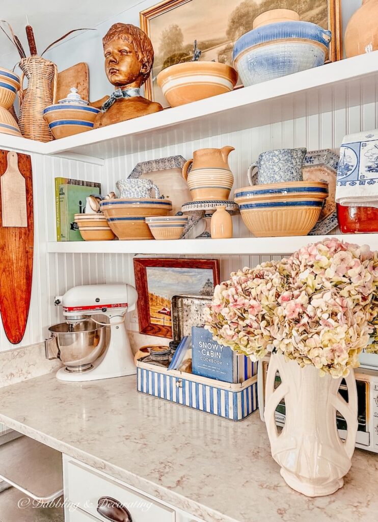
(1) The large blue and white bowl at (279,50) and the terracotta bust sculpture at (127,73): which is further from the camera?
Solution: That would be the terracotta bust sculpture.
(2) What's the distance to the white stand mixer at (118,336) from the camera position? A rough figure will do.
Solution: I'd say 2.1 metres.
(3) Which is further off, the point at (144,364) or the point at (355,231)?
Solution: It's the point at (144,364).
(4) What's the depth to the point at (46,362)? A rough figure will do.
Solution: That's 2.1 metres.
